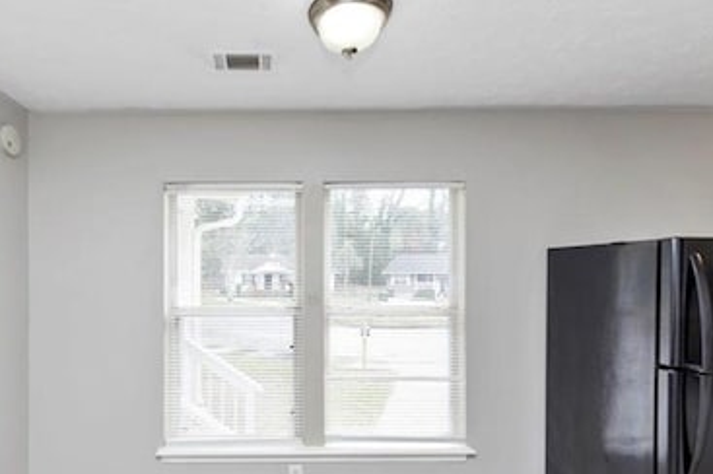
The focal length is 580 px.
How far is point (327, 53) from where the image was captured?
7.95 ft

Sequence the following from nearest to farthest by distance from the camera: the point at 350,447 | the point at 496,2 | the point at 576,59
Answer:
1. the point at 496,2
2. the point at 576,59
3. the point at 350,447

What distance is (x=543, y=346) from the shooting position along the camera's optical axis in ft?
10.9

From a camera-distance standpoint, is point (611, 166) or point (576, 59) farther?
point (611, 166)

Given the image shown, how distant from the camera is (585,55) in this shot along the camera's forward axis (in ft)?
8.54

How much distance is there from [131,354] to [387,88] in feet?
6.25

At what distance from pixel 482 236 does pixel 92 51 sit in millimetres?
2152

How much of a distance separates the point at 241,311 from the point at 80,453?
1179mm

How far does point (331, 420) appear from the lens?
3.20m

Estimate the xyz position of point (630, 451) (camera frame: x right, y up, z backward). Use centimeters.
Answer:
(112, -90, -258)

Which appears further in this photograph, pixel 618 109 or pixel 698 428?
pixel 618 109

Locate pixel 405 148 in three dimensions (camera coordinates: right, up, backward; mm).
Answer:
(239, 469, -3296)

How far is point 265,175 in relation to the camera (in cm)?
316

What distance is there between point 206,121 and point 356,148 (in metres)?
0.82

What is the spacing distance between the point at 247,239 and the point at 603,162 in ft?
6.44

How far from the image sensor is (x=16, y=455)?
2.73 meters

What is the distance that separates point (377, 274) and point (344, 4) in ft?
5.54

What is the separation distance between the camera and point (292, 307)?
3172 millimetres

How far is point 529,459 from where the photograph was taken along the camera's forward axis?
3282 mm

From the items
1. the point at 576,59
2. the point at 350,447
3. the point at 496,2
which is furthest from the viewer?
the point at 350,447

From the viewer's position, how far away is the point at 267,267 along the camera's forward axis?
3.19 m

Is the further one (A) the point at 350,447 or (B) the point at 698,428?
(A) the point at 350,447

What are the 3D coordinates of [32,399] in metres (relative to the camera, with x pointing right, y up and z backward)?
(-1.77, -0.88, -2.89)
